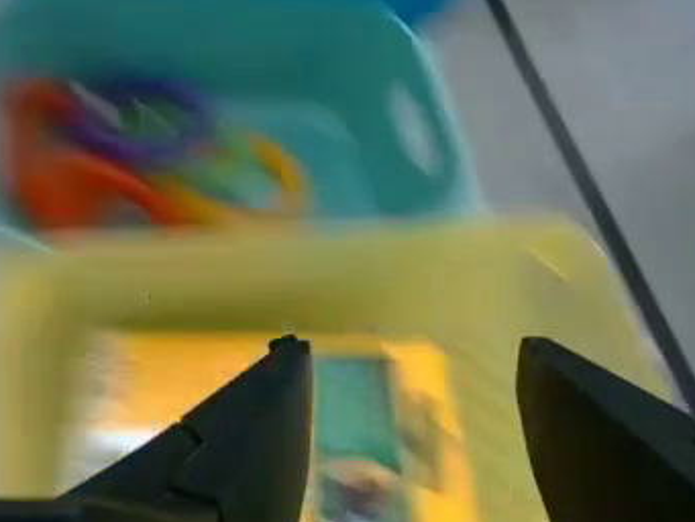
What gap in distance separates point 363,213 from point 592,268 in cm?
9.5

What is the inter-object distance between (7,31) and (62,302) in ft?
0.320

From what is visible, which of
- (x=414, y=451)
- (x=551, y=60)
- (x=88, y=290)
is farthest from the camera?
(x=551, y=60)

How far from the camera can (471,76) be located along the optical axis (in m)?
1.876

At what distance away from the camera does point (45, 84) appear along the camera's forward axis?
224mm

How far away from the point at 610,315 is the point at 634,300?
1.576 m

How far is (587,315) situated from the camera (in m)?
0.233

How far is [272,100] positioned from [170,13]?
0.201 ft

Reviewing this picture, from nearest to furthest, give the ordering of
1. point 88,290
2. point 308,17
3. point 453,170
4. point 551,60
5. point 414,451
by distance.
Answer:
point 88,290, point 414,451, point 453,170, point 308,17, point 551,60

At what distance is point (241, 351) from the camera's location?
203 mm

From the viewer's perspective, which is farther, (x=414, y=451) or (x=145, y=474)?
(x=414, y=451)

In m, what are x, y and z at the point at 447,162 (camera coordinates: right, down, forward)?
(0.036, -0.036, 0.236)

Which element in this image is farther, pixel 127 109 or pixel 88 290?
pixel 127 109

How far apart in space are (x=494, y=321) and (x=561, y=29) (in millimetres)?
2125

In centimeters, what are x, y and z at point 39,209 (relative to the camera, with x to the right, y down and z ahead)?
(-9.7, -1.6, 20.7)

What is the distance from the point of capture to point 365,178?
28.3 cm

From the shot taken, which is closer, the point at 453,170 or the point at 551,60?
the point at 453,170

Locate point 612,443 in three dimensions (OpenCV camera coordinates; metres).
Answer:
(0.030, 0.021, 0.074)

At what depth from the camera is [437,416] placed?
8.65 inches

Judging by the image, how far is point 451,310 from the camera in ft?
0.821

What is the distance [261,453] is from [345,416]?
141mm

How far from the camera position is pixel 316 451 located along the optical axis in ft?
0.659

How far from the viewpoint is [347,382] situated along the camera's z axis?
0.214 metres
